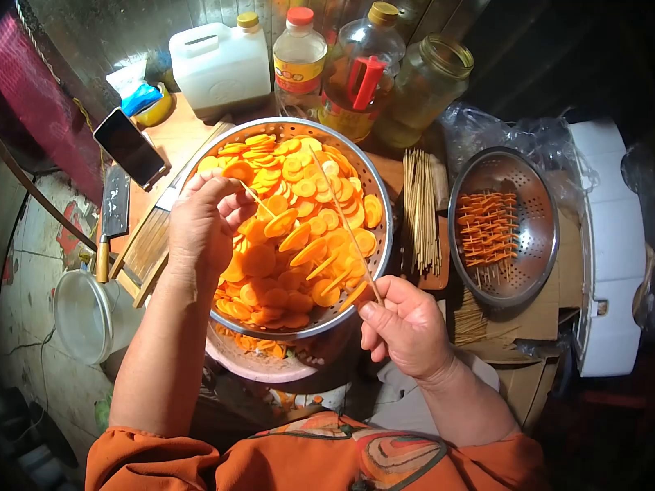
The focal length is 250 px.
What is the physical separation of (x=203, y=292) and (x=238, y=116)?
38.4 cm

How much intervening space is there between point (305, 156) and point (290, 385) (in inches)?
23.99

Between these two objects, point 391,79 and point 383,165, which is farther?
point 383,165

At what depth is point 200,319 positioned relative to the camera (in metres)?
0.222

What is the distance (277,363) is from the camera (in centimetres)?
56.4

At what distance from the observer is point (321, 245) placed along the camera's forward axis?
25.2 cm

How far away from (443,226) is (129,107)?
0.729m

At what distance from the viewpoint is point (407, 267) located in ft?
1.482

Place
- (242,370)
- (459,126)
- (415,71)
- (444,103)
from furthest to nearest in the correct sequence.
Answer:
(459,126), (242,370), (444,103), (415,71)

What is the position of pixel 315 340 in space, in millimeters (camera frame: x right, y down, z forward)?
(-28, 225, 571)

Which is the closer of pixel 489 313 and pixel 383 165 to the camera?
pixel 383 165

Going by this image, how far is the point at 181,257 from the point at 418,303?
0.225 meters

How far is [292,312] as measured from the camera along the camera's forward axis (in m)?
0.374

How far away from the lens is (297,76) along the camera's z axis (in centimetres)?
29.6

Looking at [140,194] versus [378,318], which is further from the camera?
[140,194]

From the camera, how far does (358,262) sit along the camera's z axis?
39.3cm

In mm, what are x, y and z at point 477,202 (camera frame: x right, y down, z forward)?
(357, -98, 518)

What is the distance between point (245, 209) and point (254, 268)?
11.2 centimetres

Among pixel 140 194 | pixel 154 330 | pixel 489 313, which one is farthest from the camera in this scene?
pixel 489 313

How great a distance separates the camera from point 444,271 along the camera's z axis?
0.483 m

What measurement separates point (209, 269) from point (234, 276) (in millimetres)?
129

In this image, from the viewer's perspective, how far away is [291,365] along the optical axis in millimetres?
550

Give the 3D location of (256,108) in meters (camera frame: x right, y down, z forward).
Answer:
(-0.143, -0.276, 0.439)
